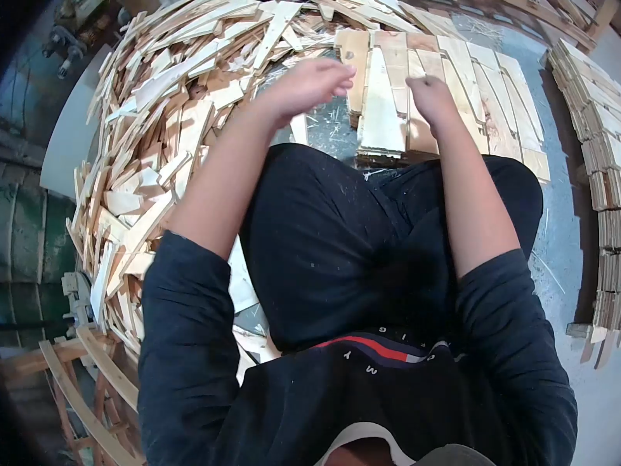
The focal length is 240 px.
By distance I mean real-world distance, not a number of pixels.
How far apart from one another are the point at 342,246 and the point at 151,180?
1.803ft

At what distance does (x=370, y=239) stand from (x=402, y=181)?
0.476 feet

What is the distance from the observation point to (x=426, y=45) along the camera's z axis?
465 millimetres

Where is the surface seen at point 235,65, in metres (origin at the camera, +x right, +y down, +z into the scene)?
(-0.279, -0.580, 0.652)

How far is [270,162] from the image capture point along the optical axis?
0.895 feet

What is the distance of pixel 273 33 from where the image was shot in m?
0.605

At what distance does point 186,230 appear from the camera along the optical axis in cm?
22.9

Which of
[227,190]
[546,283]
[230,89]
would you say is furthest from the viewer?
[230,89]

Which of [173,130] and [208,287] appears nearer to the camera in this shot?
[208,287]

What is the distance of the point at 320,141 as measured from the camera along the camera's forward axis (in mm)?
636

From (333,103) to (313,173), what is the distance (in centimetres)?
47.8

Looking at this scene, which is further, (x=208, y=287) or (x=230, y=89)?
(x=230, y=89)

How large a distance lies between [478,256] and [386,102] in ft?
1.373

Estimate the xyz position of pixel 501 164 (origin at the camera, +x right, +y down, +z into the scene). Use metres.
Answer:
(0.269, -0.100, 0.249)

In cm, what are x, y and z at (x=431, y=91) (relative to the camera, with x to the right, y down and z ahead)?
(16.7, -20.5, 26.4)

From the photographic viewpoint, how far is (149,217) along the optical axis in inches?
17.57

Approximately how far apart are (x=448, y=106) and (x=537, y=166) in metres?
0.390

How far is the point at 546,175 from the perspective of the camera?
14.34 inches

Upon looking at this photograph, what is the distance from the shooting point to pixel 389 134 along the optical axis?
466mm

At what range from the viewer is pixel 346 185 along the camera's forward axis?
0.307 meters

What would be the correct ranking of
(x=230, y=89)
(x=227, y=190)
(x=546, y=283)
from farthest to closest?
(x=230, y=89)
(x=546, y=283)
(x=227, y=190)

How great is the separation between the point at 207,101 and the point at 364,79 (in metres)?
0.465
